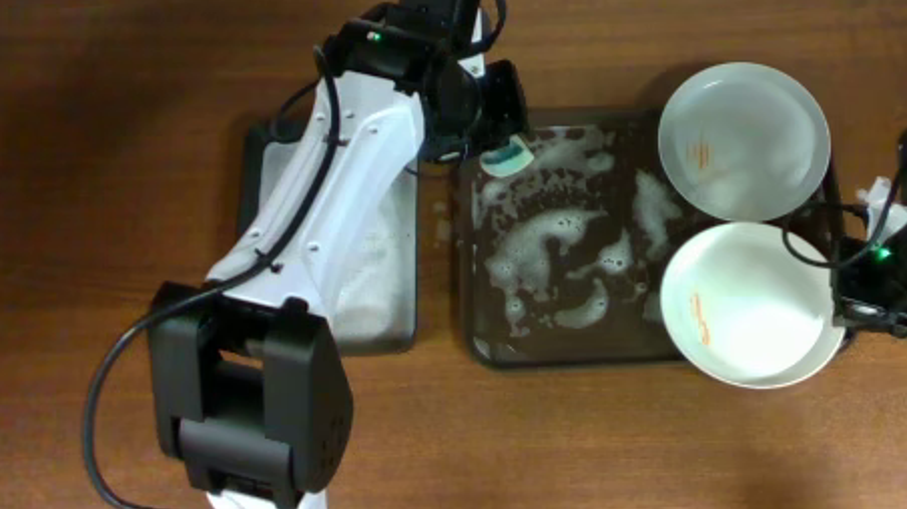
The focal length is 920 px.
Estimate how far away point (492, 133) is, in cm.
77.3
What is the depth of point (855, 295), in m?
0.801
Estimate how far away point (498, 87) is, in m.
0.774
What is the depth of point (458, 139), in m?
0.766
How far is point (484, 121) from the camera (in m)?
0.763
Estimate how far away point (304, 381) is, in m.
0.474
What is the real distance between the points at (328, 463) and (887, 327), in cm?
51.4
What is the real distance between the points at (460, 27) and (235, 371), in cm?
30.5
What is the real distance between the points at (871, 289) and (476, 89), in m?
0.383
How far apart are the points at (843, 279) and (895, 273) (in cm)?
5.0
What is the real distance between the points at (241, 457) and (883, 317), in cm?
54.7
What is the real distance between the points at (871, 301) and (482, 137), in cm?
36.7
